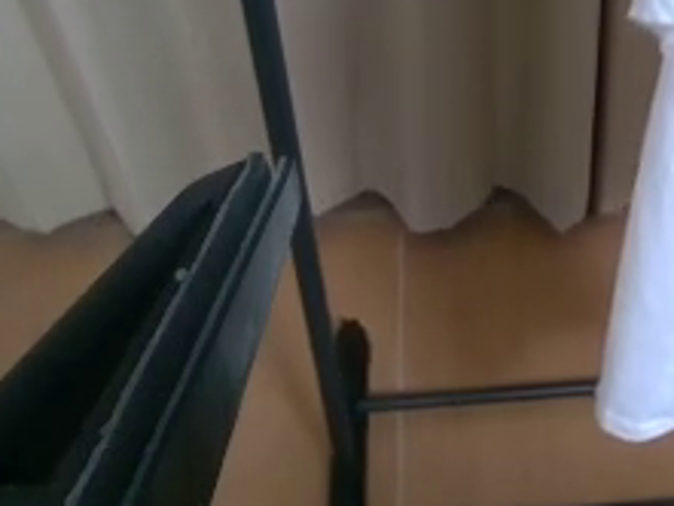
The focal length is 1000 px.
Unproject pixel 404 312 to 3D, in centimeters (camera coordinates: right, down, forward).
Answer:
(8.8, 7.4, 129.2)

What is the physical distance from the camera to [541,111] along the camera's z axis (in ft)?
3.975

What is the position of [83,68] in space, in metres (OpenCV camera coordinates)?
(-0.278, -0.213, 1.234)

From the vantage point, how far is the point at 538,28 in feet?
3.722

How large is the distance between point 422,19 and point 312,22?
133 mm

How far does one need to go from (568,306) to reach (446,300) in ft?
0.516

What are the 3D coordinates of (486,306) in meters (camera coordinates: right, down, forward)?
(0.192, 0.068, 1.284)

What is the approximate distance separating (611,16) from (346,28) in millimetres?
307

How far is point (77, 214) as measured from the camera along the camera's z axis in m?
1.443

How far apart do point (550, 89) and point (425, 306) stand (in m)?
0.322

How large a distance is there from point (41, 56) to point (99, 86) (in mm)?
74

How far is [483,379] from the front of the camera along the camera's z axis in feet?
3.948

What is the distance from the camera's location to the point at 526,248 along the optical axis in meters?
1.343

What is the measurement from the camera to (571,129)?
1202 millimetres

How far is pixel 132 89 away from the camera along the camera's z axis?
1.277 metres

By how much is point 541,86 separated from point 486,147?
13.0 cm

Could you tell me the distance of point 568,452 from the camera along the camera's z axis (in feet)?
3.671

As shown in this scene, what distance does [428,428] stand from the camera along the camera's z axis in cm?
116.9
